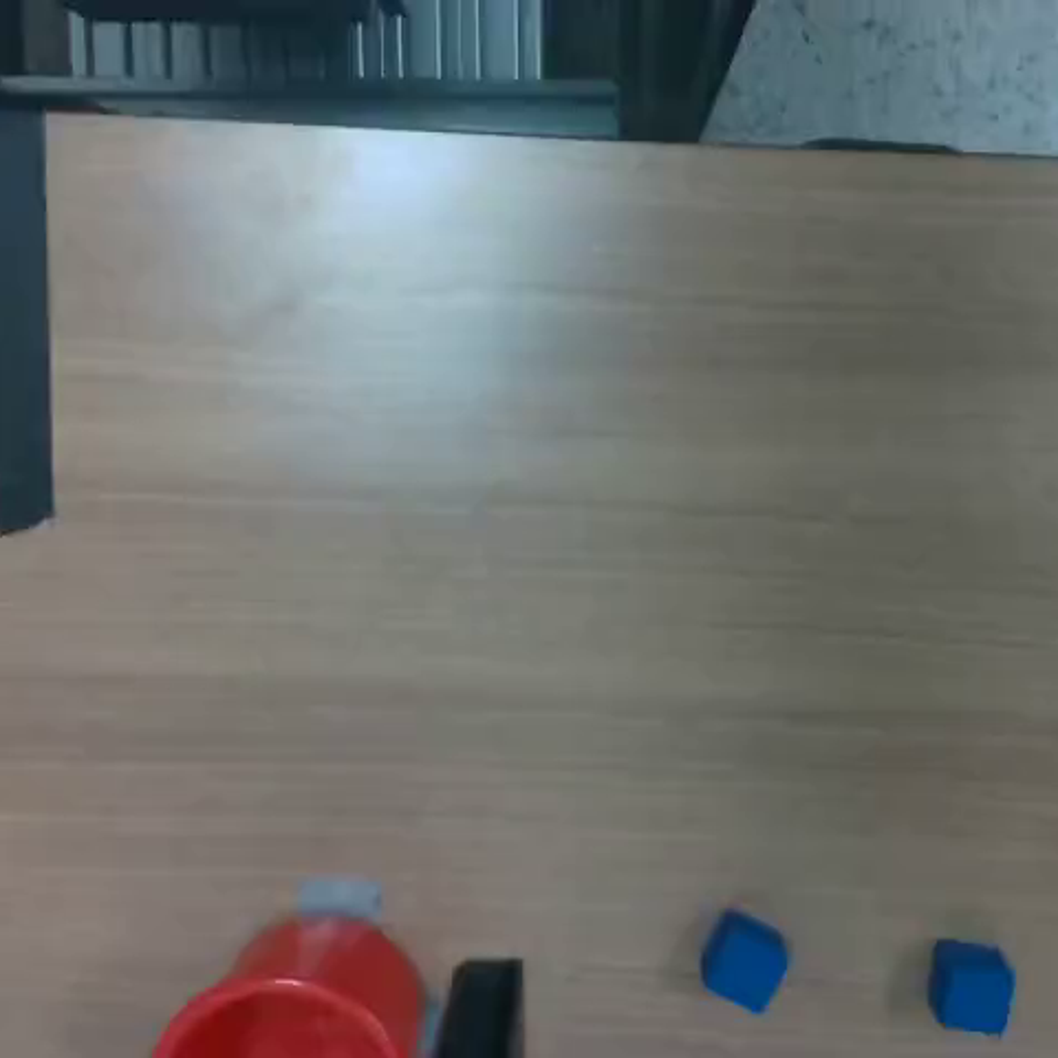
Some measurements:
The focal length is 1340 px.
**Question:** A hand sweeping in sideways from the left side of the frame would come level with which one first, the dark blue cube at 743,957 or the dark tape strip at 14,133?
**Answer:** the dark tape strip

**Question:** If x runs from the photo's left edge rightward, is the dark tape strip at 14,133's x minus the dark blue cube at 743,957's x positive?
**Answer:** no

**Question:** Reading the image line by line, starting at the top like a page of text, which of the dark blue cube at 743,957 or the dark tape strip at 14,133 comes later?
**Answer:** the dark blue cube

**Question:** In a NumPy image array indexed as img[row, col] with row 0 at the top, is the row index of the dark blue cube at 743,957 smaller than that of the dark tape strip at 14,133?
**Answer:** no

